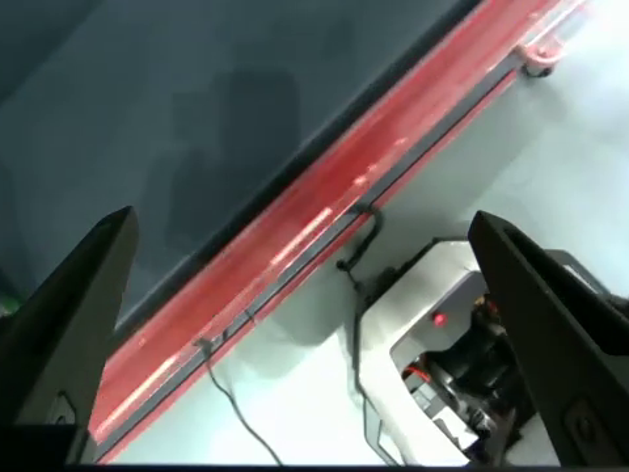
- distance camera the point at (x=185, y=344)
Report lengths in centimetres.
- 24.1 cm
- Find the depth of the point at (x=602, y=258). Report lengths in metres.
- 1.176 m
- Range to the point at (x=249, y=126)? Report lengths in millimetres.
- 220 mm
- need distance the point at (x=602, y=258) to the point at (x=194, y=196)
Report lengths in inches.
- 49.2 in
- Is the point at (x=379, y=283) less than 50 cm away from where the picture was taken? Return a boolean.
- false
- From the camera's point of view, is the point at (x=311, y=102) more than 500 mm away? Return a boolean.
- false
